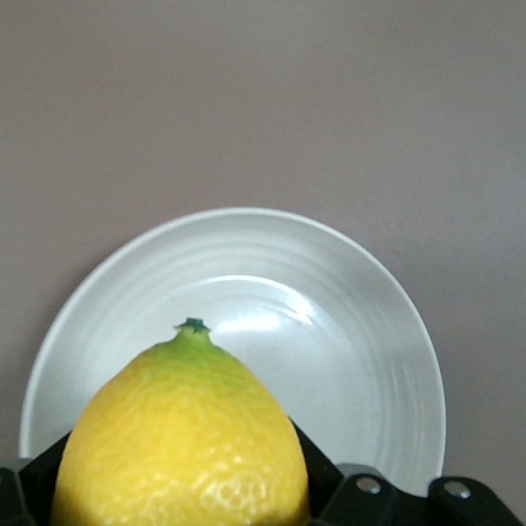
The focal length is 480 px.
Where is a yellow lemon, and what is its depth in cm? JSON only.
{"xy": [181, 455], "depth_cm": 10.0}
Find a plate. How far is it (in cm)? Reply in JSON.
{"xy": [341, 331], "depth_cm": 24.2}
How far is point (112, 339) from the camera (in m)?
0.212
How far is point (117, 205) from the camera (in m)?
0.232
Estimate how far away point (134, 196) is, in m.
0.234
